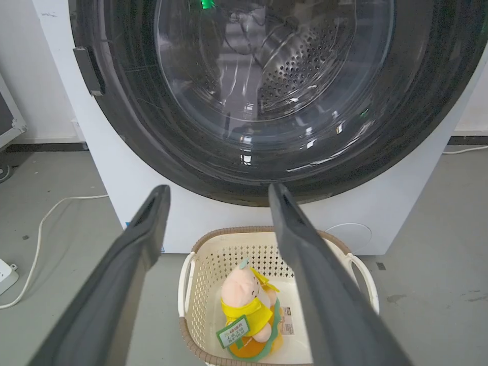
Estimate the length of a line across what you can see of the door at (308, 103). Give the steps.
Actual size ≈ 46.9 cm
Edges: (98, 103), (454, 103)
Size in the image = 454 − 98 = 356 px
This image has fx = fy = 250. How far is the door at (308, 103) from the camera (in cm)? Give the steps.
Depth = focal length × actual size ÷ size in the image = 250 × 46.9 ÷ 356 = 32.9 cm
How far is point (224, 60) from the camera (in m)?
0.372
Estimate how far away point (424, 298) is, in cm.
51.6
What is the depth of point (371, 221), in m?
0.500
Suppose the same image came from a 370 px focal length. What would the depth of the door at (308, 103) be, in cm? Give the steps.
Depth = focal length × actual size ÷ size in the image = 370 × 46.9 ÷ 356 = 48.7 cm
